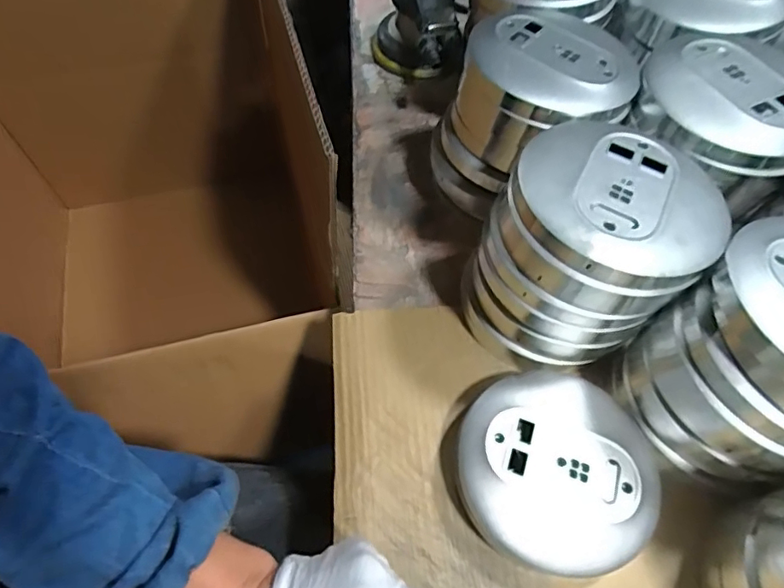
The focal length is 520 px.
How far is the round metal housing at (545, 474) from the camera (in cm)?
37.7
